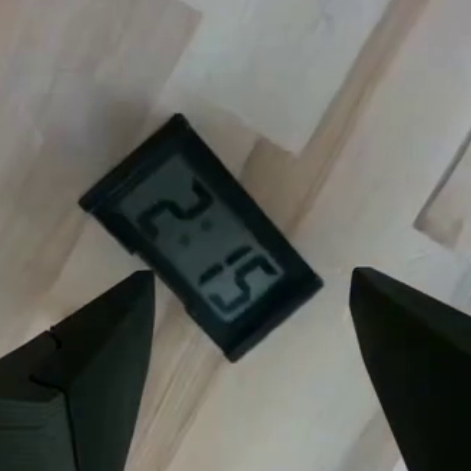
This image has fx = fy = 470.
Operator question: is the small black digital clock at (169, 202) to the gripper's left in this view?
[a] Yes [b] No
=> [a] Yes
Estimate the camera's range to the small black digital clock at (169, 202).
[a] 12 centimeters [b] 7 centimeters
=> [a] 12 centimeters
